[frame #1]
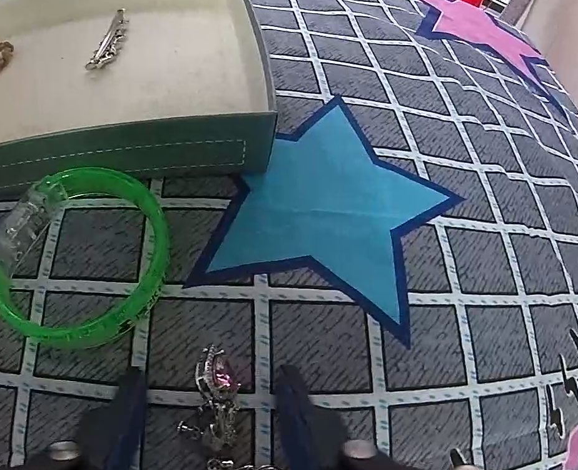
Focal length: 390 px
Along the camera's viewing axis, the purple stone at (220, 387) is 120 mm out.
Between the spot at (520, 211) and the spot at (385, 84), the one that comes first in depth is the spot at (520, 211).
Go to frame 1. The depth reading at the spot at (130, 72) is 195 mm.
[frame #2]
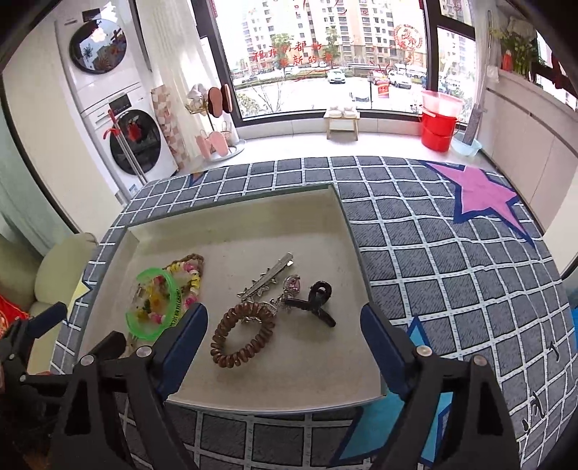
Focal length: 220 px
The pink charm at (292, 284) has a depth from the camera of 184 mm.
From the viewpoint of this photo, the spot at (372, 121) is 1518 mm away.
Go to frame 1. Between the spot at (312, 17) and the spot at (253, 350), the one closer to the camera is the spot at (253, 350).
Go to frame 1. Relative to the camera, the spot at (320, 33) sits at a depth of 252 mm.
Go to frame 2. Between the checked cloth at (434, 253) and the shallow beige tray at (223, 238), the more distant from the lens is the shallow beige tray.
